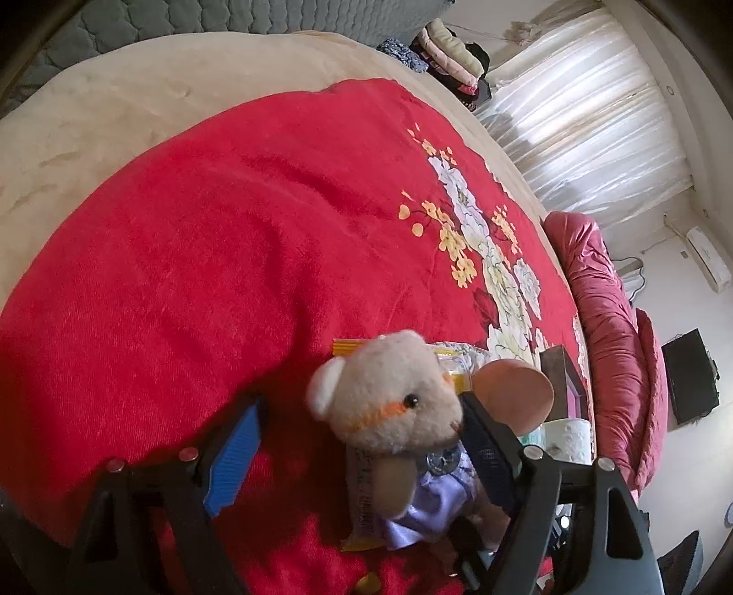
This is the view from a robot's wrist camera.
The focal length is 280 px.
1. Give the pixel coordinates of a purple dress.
(440,504)
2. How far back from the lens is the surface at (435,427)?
Depth: 9.1 centimeters.
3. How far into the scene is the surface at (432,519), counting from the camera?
Maybe 8.8 centimeters.
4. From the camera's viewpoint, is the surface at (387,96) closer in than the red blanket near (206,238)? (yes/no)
No
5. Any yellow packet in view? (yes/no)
Yes
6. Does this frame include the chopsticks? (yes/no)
No
